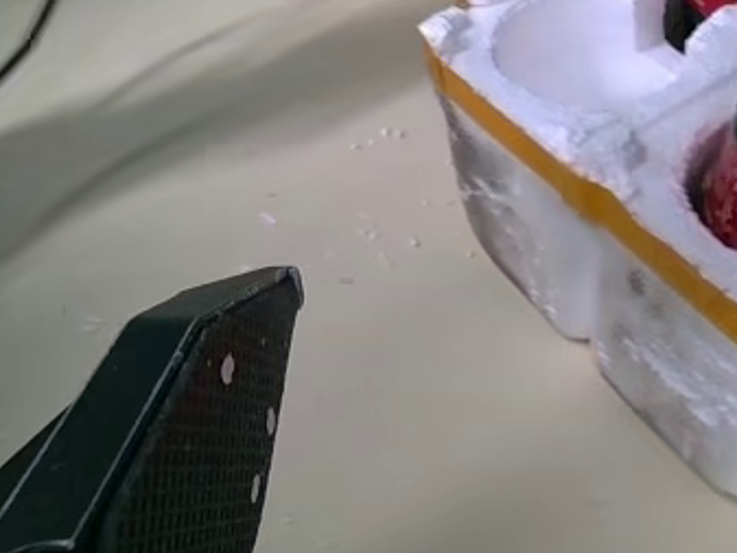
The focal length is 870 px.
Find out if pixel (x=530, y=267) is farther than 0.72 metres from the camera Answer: Nope.
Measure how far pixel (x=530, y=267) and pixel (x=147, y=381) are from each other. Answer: Around 0.24 metres.
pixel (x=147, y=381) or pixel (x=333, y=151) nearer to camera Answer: Pixel (x=147, y=381).
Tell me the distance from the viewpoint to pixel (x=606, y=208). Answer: Around 0.23 metres.
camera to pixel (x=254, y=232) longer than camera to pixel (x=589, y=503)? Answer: Yep.
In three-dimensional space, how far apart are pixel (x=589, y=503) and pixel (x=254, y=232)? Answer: Around 0.18 metres.
